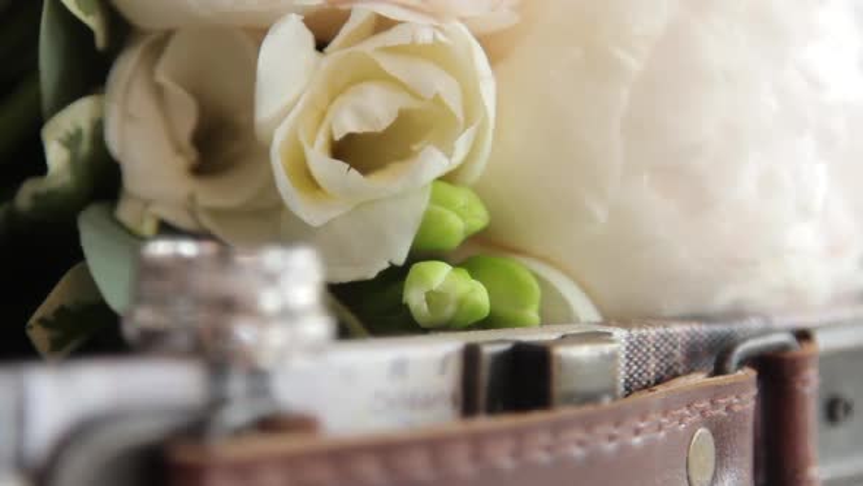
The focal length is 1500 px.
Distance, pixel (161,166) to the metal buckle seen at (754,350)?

Approximately 9.0 centimetres.

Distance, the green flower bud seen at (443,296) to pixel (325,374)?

Approximately 3.8 centimetres.

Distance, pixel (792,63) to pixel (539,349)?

Approximately 6.5 centimetres.

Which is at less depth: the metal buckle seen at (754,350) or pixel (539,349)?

Pretty sure it's pixel (539,349).

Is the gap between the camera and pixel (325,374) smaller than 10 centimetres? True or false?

false

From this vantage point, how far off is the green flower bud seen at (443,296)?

Its depth is about 20.2 centimetres.

